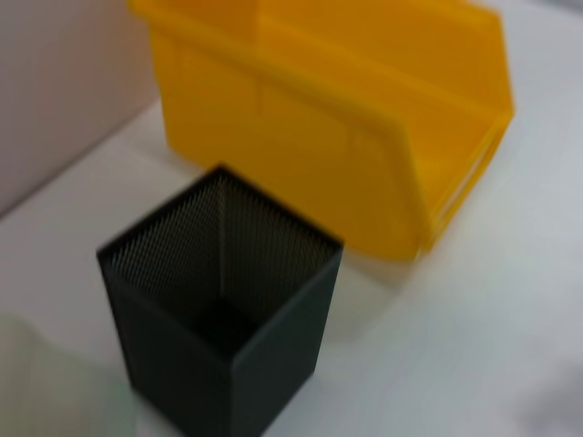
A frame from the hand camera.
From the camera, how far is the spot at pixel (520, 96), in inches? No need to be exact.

21 in

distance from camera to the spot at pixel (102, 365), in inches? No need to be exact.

12 in

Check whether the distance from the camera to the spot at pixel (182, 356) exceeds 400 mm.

no

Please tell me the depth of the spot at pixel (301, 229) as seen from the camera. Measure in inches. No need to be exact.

10 in

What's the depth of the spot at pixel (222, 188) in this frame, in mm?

265 mm

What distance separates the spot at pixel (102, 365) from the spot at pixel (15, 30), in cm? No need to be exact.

20 cm

